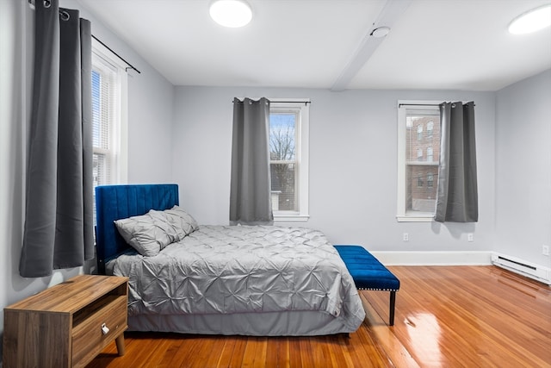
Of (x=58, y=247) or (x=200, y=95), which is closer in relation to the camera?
(x=58, y=247)

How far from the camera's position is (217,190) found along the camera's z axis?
151 inches

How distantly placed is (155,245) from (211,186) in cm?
167

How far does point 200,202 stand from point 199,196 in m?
0.09

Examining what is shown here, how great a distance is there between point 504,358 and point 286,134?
125 inches

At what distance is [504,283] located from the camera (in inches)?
127

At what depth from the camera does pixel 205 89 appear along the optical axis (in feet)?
12.5

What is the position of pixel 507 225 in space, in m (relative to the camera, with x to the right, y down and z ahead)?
(3.27, 0.58, 3.74)

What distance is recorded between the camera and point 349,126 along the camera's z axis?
387 cm

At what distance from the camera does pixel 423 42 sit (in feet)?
8.46

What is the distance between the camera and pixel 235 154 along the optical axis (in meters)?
3.69

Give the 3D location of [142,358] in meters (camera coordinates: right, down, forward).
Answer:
(-0.93, 1.21, 1.85)

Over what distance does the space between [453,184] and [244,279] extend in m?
3.33

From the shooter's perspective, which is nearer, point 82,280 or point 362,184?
point 82,280

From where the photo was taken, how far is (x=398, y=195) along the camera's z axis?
387 cm

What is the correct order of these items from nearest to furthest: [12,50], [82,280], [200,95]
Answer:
[12,50] < [82,280] < [200,95]

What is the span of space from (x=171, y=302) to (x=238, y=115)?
99.3 inches

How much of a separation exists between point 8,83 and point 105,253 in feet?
4.20

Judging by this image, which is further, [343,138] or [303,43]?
[343,138]

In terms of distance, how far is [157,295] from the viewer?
2.02 m

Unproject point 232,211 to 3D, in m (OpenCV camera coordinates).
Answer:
(-0.60, 0.38, 3.67)

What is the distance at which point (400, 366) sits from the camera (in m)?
1.79

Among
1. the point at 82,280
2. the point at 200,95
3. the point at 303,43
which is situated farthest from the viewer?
the point at 200,95
